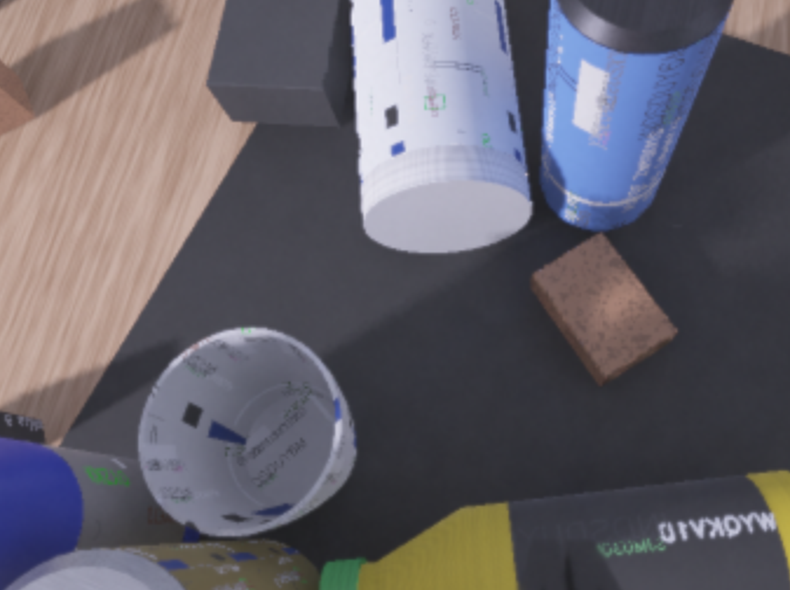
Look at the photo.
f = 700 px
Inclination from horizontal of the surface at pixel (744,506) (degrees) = 39 degrees
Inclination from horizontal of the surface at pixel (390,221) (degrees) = 90 degrees
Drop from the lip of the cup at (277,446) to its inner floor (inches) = 2.6 in
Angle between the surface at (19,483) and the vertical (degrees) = 23 degrees
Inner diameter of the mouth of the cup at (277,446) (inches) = 2.6 in
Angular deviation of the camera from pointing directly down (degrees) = 21 degrees
